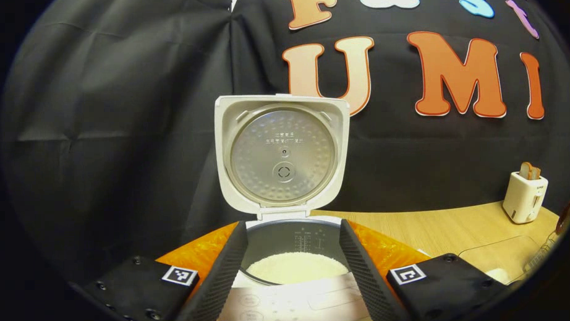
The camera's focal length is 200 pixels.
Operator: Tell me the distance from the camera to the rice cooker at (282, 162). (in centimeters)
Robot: 36.3
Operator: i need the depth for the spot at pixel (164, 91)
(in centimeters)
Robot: 55.9
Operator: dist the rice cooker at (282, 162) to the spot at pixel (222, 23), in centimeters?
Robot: 99.1
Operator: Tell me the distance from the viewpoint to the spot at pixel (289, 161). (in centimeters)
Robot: 36.4
